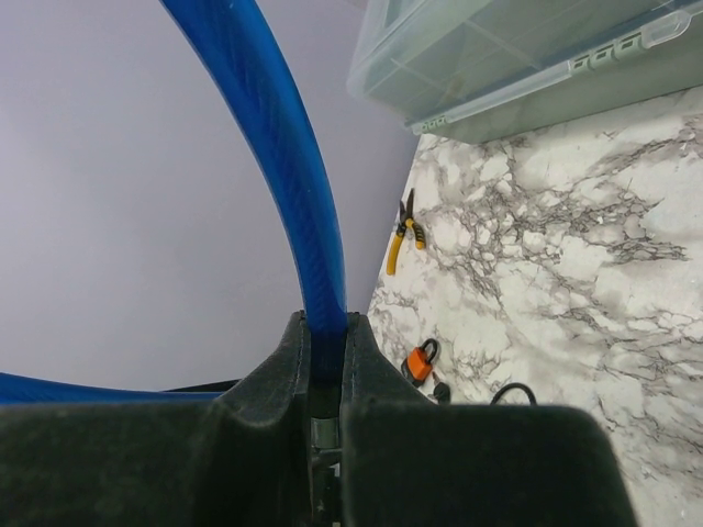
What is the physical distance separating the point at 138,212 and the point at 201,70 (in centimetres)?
26.8

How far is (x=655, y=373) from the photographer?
32.8cm

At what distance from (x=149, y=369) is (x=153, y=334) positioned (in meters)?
0.069

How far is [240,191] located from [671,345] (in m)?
0.682

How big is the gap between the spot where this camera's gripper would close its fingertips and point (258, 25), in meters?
0.098

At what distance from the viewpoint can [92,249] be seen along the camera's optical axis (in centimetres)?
73.2

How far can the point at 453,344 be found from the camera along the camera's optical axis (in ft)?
1.890

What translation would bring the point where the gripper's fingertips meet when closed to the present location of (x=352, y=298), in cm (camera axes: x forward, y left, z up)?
(75.4, 0.0, -4.6)

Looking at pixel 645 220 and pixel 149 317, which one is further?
pixel 149 317

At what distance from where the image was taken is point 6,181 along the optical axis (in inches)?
26.53

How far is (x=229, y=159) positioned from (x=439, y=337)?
486 mm

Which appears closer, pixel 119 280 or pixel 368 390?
pixel 368 390

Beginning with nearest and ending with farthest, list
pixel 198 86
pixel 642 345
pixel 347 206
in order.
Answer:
pixel 642 345 < pixel 198 86 < pixel 347 206

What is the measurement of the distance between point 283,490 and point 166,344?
816 millimetres

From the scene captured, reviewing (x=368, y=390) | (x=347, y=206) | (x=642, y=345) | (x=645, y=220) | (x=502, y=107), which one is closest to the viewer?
(x=368, y=390)

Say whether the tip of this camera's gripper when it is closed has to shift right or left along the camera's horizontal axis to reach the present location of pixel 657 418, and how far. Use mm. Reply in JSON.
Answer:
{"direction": "right", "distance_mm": 233}

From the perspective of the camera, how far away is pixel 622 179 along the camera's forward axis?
0.395 m

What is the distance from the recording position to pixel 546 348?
43.0 cm

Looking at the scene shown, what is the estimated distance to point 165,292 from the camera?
784 millimetres

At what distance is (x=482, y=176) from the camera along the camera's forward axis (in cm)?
60.4

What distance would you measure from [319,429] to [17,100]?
80.9cm

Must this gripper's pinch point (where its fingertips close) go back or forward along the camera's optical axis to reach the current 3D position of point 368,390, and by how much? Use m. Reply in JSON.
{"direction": "back", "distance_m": 0.067}

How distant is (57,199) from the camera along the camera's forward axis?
2.301 ft

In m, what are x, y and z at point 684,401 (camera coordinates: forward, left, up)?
(0.305, -0.237, -0.097)

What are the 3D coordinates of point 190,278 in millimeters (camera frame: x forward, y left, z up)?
(794, 304, -21)

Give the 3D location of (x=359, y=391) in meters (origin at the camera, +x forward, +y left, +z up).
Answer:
(0.081, -0.001, -0.024)

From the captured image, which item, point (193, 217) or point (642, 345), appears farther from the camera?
point (193, 217)
